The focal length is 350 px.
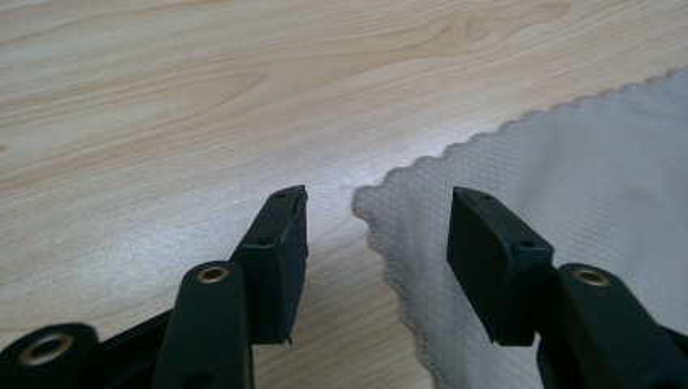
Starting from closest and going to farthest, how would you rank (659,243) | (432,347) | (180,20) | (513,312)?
(513,312), (432,347), (659,243), (180,20)

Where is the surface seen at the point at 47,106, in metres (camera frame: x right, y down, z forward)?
(-0.115, -0.035, 0.136)

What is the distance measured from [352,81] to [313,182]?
0.051m

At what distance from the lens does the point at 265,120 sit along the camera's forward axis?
0.466 ft

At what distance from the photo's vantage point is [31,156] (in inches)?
5.03

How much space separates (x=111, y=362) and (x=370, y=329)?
76mm

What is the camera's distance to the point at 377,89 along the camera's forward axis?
0.153m

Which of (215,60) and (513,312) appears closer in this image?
(513,312)

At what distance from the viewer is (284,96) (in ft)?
0.482

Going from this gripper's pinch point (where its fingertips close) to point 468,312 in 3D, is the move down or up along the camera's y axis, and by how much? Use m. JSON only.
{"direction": "down", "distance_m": 0.033}

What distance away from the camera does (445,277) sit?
0.124m

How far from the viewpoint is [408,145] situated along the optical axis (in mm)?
143

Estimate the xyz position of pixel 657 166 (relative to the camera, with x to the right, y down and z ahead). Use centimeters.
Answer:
(13.5, -1.2, 15.0)

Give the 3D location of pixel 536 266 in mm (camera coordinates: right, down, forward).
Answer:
(37, 14, 68)

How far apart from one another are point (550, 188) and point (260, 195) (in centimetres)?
11.5

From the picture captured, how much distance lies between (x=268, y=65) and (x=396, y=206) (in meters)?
0.083

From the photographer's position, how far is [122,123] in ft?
0.446

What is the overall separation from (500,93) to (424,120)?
4.0 cm

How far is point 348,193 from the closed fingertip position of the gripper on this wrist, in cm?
2.3

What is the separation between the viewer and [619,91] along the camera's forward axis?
0.164m

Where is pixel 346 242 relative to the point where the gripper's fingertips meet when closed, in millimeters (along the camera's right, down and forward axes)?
(-9, 9, 12)

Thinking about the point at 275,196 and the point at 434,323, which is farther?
the point at 434,323

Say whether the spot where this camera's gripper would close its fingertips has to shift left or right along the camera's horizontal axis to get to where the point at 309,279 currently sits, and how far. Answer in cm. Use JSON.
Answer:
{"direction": "left", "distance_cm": 2.2}

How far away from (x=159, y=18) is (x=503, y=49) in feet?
0.526

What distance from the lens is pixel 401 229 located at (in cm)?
13.0

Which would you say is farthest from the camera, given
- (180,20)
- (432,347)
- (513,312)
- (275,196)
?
(180,20)

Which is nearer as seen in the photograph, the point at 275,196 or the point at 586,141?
the point at 275,196
